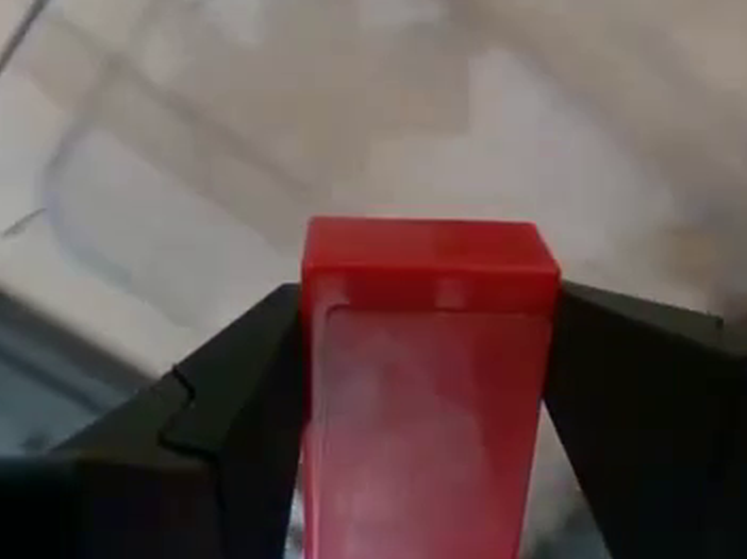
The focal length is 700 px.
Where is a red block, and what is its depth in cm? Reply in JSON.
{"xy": [430, 292], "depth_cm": 9.2}
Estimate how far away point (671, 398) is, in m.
0.07
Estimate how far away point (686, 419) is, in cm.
6.5
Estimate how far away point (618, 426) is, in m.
0.08
